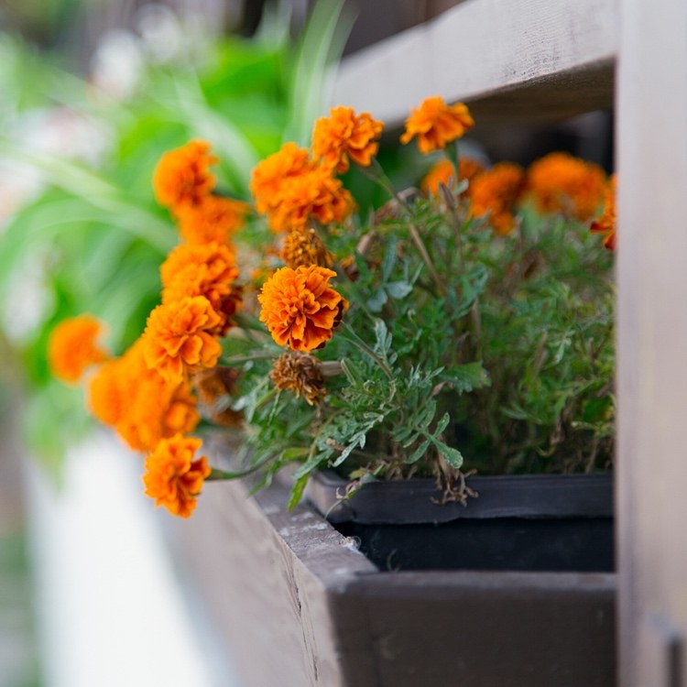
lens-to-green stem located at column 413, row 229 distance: 70 cm
